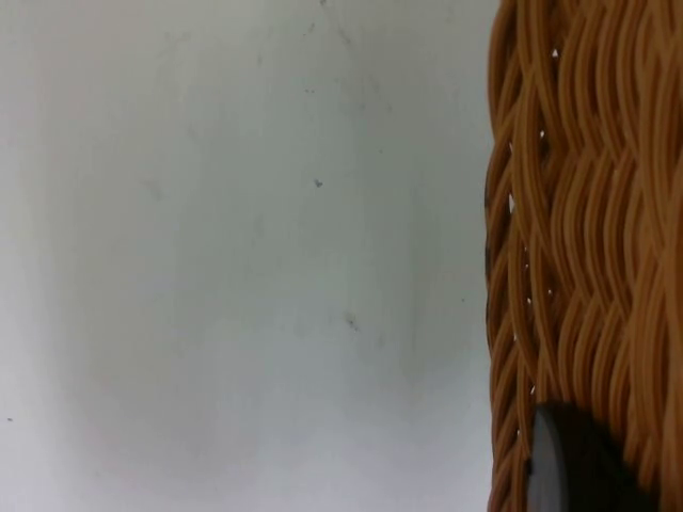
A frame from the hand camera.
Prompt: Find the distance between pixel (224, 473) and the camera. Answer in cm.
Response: It's 24.5 centimetres away.

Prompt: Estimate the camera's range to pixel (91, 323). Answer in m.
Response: It's about 0.218 metres away.

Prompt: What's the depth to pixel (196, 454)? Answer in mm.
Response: It's about 239 millimetres away.

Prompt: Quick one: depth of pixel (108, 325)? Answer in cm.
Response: Estimated at 22.1 centimetres.

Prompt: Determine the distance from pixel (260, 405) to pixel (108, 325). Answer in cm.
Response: They're about 6.5 centimetres apart.

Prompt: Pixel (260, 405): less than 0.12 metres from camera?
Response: No

